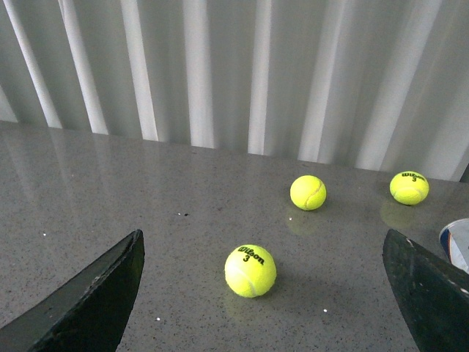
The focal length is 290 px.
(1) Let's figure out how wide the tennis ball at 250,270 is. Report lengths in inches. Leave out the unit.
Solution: 2.6
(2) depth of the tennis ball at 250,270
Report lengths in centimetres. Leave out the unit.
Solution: 35.8
